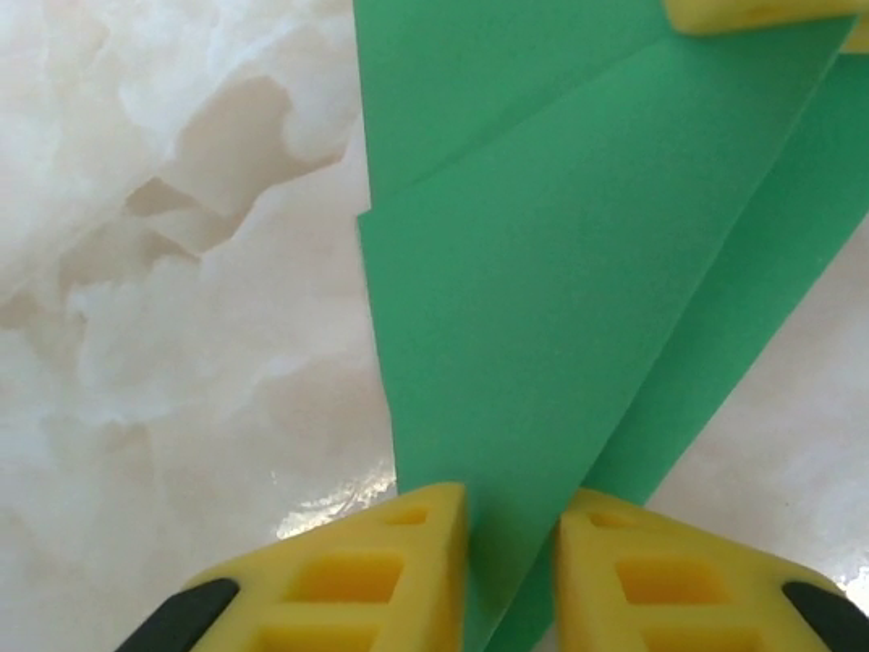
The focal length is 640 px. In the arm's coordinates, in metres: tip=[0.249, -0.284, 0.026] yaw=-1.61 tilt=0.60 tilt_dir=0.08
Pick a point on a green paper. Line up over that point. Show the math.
Green paper: at (856, 139)
Going straight down, the gripper lands at: (511, 516)
Error right in the picture ≈ 0.056 m
Error up in the picture ≈ 0.058 m
Picture right, in the arm's axes = (cos(yaw), sin(yaw)) = (cos(-1.61), sin(-1.61)) = (-0.039, -0.999)
Picture up, in the arm's axes = (-sin(yaw), cos(yaw)) = (0.999, -0.039)
Move = error right × picture right + error up × picture up = 0.056 × (-0.039, -0.999) + 0.058 × (0.999, -0.039) = (0.056, -0.058) m
Goal = tip + move = (0.249, -0.284) + (0.056, -0.058) = (0.305, -0.342) m
Length of the move = √(0.056² + (-0.058)²) = 0.081 m
Lined up already (within 0.02 m)? 0.081 ≥ 0.02, so no
